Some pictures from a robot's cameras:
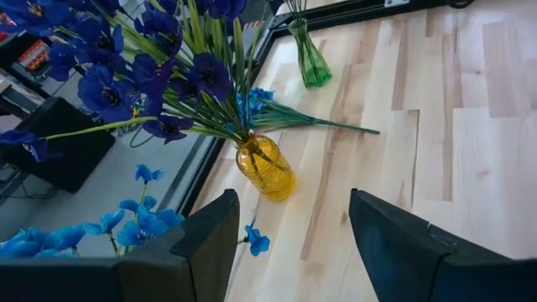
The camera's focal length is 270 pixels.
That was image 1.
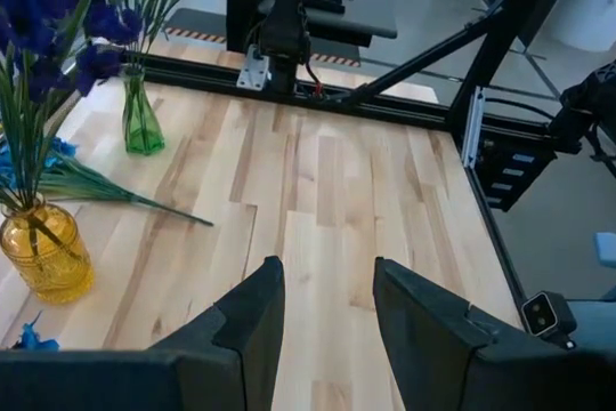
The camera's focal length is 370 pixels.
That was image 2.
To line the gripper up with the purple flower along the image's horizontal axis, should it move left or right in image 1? left
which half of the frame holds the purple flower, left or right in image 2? left
